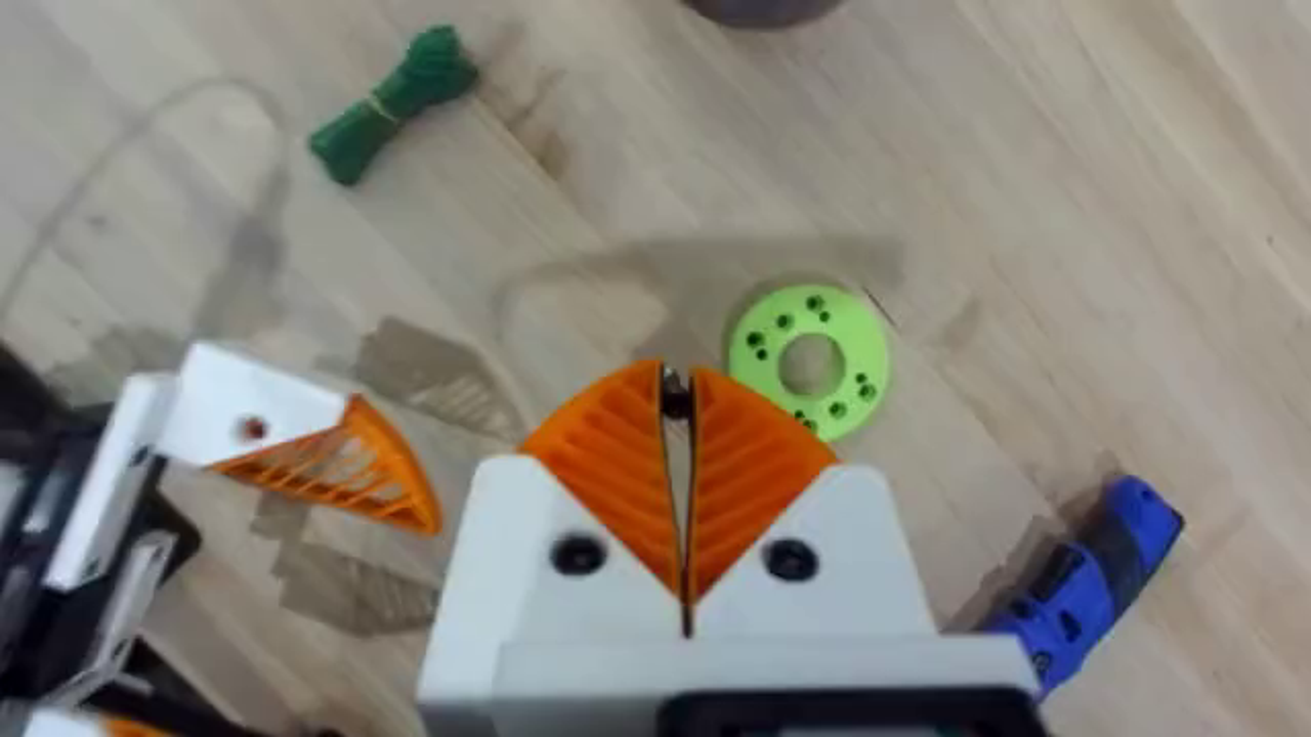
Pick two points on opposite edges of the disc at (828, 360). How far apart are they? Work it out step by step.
True span ~ 8.8 cm
Opposite edges: (753, 307), (881, 398)
Span in the image = sqrt((881 - 753)**2 + (398 - 307)**2) = 157 px
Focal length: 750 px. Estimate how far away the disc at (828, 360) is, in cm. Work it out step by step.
Depth = focal length * true span / span in the image = 750 * 8.8 / 157 = 42.0 cm
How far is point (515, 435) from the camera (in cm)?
43.0
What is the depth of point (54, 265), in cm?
40.9
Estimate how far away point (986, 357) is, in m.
0.433
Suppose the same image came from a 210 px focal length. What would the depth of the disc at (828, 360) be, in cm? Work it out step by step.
Depth = focal length * true span / span in the image = 210 * 8.8 / 157 = 11.8 cm
